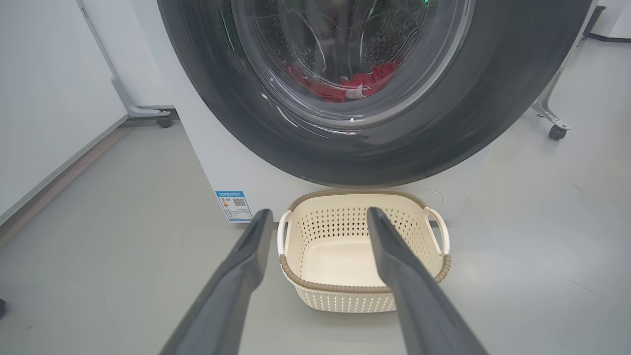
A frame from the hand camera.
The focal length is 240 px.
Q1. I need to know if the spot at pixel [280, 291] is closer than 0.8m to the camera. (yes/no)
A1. yes

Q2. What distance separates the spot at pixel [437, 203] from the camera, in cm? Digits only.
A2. 56.9

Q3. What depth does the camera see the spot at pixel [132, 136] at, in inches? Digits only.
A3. 42.5

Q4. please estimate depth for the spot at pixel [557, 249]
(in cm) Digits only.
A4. 56.9

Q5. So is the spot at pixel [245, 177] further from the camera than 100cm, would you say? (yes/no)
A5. no

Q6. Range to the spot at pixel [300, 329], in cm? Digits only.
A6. 46.6

